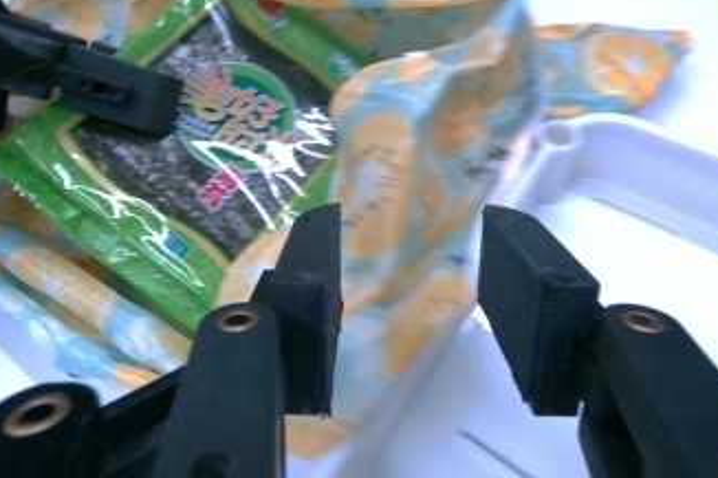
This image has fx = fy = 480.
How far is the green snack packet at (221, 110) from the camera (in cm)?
19.1
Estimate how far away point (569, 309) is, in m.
0.07
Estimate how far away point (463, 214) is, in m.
0.18
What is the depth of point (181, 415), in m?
0.05
